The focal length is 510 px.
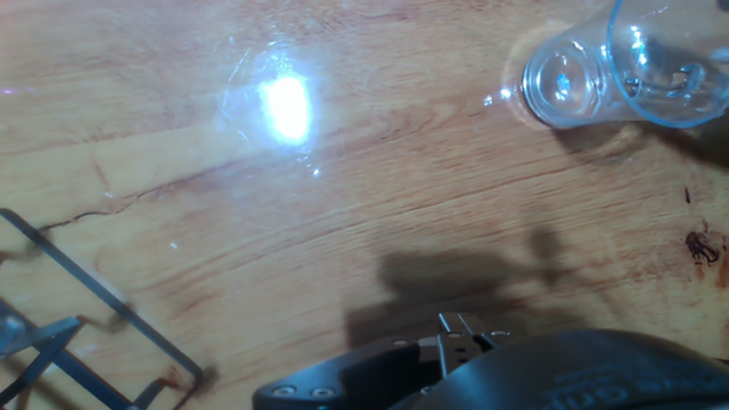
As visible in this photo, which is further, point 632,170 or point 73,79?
point 632,170

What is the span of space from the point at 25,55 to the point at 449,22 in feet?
1.05

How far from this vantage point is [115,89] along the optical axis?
1.277 ft

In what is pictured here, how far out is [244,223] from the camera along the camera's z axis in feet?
1.33

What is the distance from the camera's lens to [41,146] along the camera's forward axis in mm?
387

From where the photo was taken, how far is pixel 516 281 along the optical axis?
42.6 centimetres

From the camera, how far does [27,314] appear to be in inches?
15.49

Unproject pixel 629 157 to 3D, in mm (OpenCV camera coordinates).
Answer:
(212, -41, 426)

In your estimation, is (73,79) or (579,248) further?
(579,248)

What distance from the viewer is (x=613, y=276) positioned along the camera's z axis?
17.04 inches

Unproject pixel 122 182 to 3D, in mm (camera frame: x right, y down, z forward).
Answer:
(-190, -19, 394)

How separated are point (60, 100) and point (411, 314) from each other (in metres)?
0.32

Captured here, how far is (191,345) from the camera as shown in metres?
0.41

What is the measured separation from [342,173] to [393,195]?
1.75 inches

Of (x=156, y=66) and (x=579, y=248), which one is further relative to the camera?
(x=579, y=248)

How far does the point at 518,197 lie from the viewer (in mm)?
421

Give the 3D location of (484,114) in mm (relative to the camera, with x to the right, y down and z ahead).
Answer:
(91, -75, 414)

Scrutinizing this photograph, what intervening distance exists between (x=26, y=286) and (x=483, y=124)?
0.38 meters

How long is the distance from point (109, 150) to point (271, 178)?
12.2 cm

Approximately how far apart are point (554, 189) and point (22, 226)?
415 mm

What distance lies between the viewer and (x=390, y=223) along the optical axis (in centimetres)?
41.4
